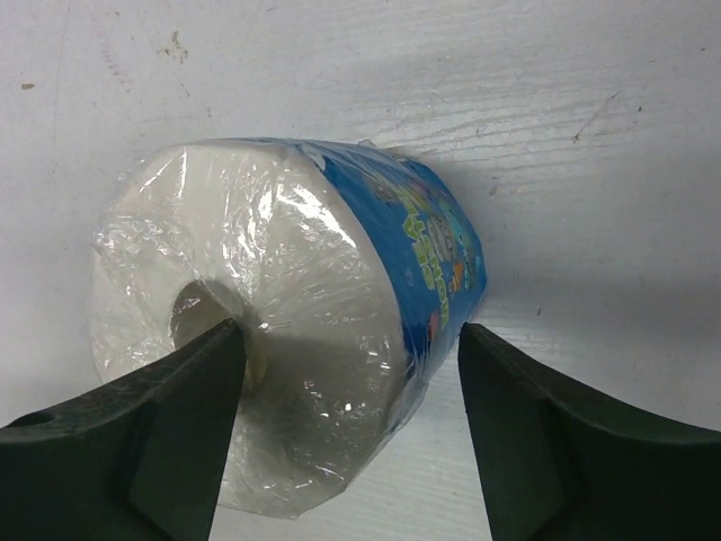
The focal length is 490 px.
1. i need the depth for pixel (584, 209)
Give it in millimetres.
185 millimetres
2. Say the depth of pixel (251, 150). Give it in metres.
0.121 metres
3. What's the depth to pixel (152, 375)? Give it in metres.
0.096 metres
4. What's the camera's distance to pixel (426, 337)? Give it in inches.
5.1 inches
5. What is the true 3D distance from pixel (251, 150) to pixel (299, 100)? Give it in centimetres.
11.6 centimetres
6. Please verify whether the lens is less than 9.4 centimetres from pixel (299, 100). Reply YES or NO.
NO
